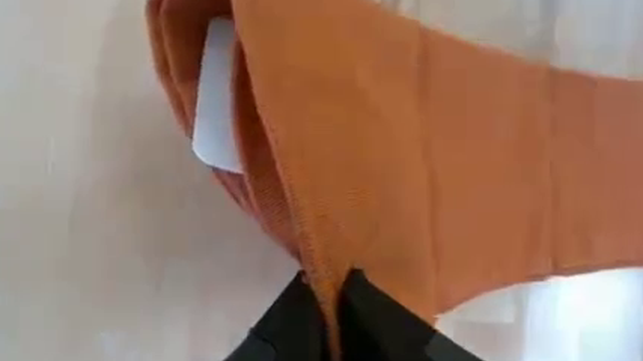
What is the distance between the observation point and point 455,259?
0.789 feet

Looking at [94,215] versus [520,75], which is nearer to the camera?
[94,215]

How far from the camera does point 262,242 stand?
200 mm

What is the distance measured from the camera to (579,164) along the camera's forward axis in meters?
0.295

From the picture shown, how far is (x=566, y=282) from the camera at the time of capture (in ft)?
0.968

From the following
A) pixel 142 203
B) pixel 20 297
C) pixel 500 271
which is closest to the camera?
pixel 20 297

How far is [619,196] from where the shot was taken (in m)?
0.313

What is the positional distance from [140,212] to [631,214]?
11.64 inches

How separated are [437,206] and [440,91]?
0.057 meters

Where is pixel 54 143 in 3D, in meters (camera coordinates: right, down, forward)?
(-0.093, -0.013, 0.165)

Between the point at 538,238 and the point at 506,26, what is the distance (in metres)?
0.118

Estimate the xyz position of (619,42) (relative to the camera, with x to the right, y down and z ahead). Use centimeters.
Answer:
(19.1, -8.8, 33.6)

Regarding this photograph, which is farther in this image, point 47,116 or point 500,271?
point 500,271

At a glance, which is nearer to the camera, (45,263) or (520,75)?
(45,263)

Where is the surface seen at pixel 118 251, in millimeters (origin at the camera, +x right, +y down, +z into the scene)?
(-74, 26, 172)

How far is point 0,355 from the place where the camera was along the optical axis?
0.150m

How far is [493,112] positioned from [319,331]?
0.215 m

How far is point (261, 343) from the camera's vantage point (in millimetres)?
70

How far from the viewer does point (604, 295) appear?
312 millimetres

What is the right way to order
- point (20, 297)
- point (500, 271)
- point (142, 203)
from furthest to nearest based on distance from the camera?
point (500, 271)
point (142, 203)
point (20, 297)

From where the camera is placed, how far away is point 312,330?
0.075 metres

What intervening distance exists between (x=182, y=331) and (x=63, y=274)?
0.049m

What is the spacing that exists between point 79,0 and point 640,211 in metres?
0.335
